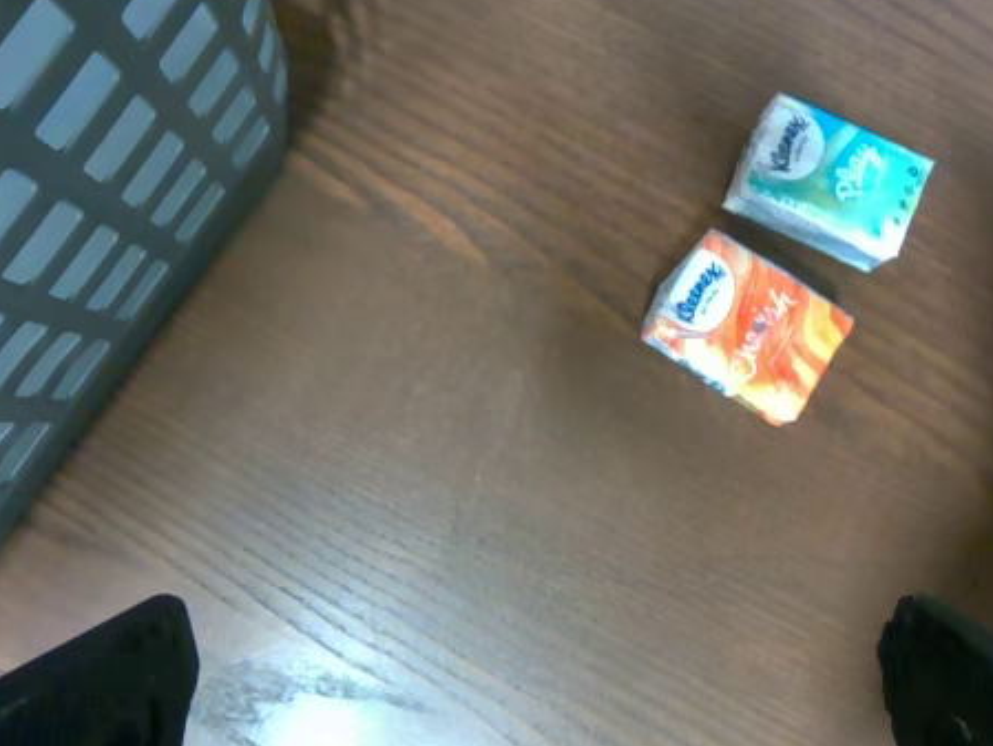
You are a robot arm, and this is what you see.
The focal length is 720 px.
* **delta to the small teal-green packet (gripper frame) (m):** 0.127 to the right, 0.015 up and 0.242 forward
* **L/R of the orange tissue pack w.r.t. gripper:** right
